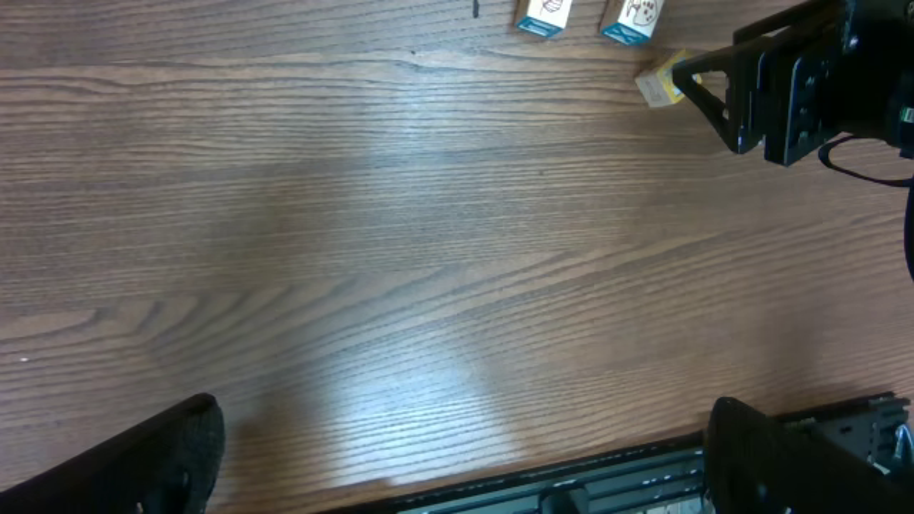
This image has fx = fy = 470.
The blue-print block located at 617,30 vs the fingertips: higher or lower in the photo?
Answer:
higher
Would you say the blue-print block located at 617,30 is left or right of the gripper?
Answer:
right
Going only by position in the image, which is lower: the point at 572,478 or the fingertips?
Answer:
the point at 572,478
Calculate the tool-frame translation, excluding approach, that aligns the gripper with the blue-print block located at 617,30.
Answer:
12.0 centimetres right, then 7.3 centimetres up
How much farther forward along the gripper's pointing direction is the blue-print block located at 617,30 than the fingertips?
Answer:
31.7 centimetres
